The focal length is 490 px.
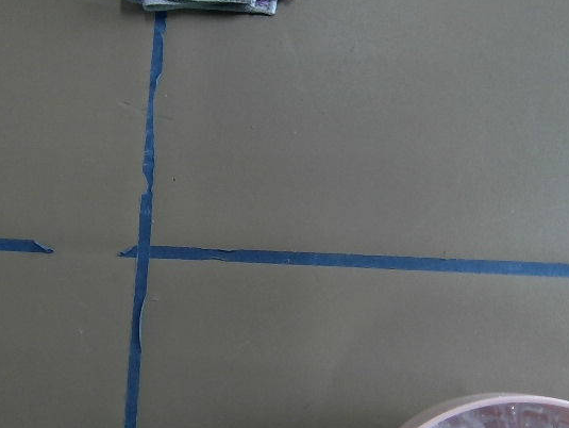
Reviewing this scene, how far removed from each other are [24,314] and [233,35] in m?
0.279

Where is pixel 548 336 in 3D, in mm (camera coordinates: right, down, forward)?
(192, 90, 361)

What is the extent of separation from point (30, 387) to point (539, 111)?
447 millimetres

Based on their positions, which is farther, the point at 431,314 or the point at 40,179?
the point at 40,179

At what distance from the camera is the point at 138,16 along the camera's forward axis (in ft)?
1.328

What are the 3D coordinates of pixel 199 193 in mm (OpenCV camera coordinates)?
(-67, -16, 387)

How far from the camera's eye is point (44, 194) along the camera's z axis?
39.4cm

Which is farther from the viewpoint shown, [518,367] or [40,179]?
[40,179]

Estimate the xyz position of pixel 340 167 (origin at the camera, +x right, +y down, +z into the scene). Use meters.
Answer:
(0.043, -0.036, 0.383)

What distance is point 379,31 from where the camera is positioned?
39.1 centimetres

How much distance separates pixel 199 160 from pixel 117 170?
67mm

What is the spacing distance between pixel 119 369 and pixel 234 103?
0.746ft

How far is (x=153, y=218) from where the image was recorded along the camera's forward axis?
38.7 centimetres

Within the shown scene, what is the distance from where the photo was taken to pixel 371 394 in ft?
1.196

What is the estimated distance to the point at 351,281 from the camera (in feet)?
1.225

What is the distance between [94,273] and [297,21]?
0.257 m

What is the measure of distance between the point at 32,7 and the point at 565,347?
0.499 metres

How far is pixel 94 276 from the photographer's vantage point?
1.264 ft

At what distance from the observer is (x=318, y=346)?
0.370m

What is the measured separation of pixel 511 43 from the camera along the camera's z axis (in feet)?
1.260
